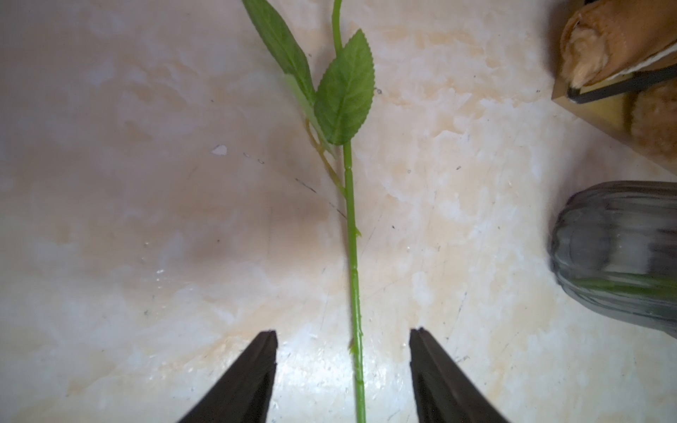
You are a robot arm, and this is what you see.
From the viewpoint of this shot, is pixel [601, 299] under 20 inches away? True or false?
true
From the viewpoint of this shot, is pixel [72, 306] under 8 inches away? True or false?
true
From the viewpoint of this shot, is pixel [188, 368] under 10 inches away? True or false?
true
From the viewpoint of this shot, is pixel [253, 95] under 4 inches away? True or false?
false
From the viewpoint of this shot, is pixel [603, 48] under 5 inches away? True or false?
false
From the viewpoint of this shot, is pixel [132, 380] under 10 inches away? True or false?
true
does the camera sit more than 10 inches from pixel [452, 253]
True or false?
false
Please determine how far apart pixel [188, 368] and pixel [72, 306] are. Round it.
A straight line from pixel [188, 368] to pixel [72, 306] would be 2 inches long.
